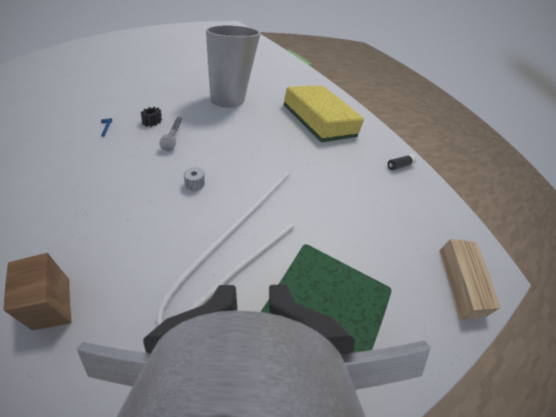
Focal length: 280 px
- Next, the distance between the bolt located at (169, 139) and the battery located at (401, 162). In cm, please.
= 28.4
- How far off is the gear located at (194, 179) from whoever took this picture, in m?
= 0.253
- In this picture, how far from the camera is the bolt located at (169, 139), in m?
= 0.284
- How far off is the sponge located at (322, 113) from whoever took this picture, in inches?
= 13.5
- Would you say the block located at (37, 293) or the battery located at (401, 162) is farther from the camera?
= battery
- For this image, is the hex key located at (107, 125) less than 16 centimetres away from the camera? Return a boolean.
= False
